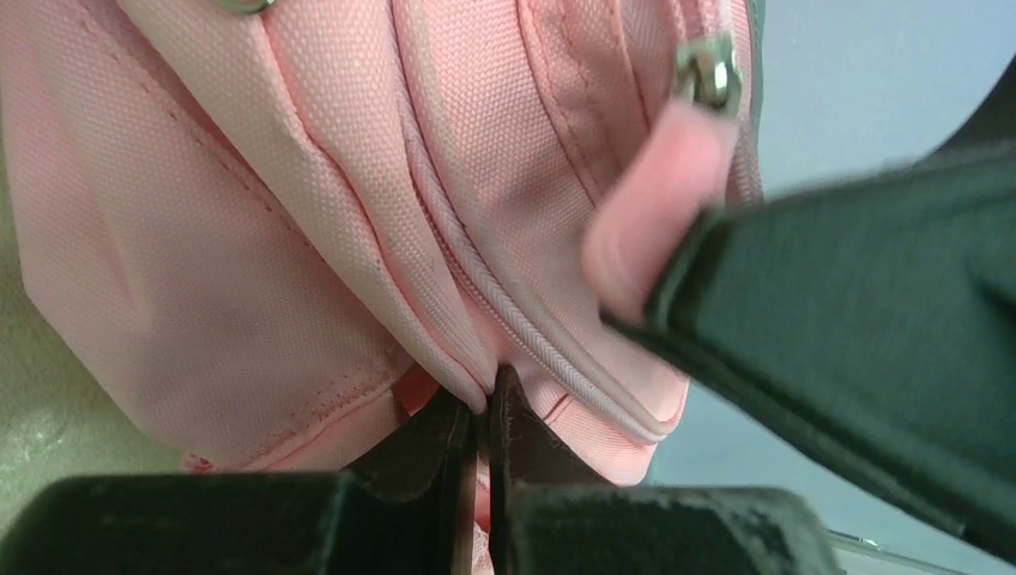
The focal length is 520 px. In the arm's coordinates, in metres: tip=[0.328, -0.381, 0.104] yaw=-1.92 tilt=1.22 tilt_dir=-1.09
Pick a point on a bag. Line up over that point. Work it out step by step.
Bag: at (312, 173)
Spot straight below the gripper: (488, 374)
Error right in the image ≈ -0.059 m
Error up in the image ≈ 0.049 m
Image right, in the arm's axes = (cos(yaw), sin(yaw)) = (cos(-1.92), sin(-1.92)) = (-0.342, -0.940)
Image up, in the arm's axes = (-sin(yaw), cos(yaw)) = (0.940, -0.342)
Move = error right × image right + error up × image up = -0.059 × (-0.342, -0.940) + 0.049 × (0.940, -0.342) = (0.066, 0.039) m
New position = tip + move = (0.328, -0.381) + (0.066, 0.039) = (0.394, -0.342) m
Distance to move = √(0.066² + 0.039²) = 0.077 m
Lined up before moving (within 0.02 m)? 0.077 ≥ 0.02, so no
